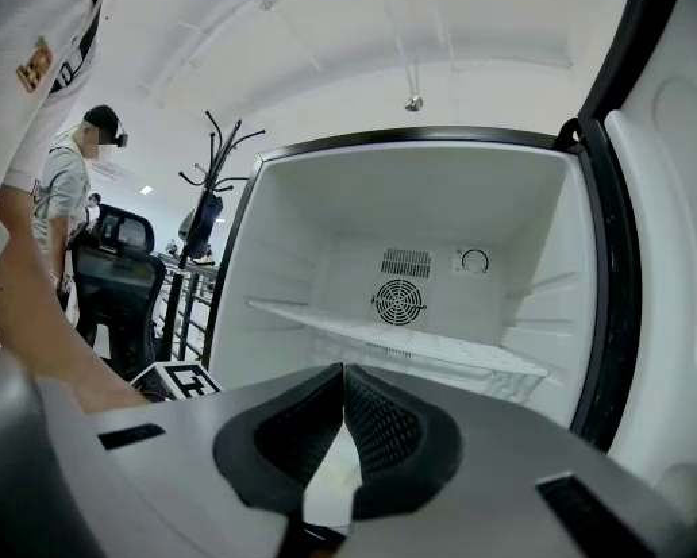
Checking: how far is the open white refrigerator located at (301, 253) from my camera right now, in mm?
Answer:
413
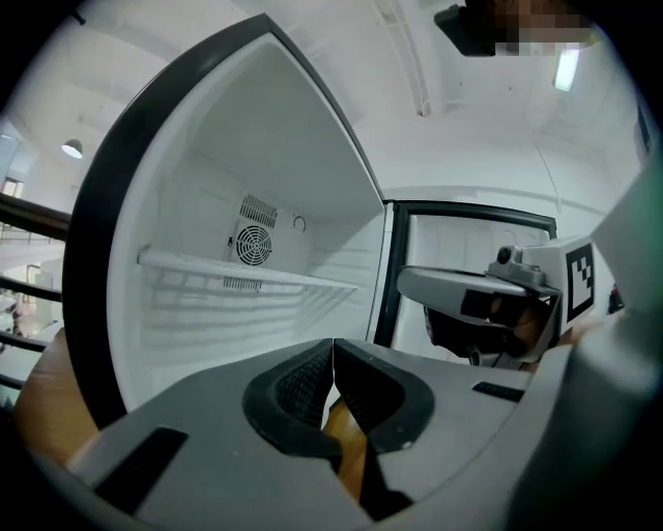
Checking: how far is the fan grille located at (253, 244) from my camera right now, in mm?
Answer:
324
